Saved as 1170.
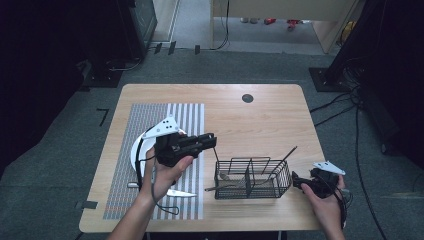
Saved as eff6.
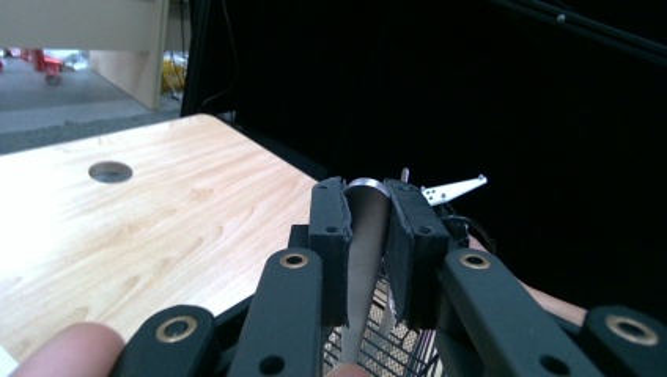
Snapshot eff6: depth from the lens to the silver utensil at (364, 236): 10.9 centimetres
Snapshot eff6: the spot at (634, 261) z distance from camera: 96.4 centimetres
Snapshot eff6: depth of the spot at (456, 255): 7.5 centimetres
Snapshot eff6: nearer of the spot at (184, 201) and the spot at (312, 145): the spot at (184, 201)
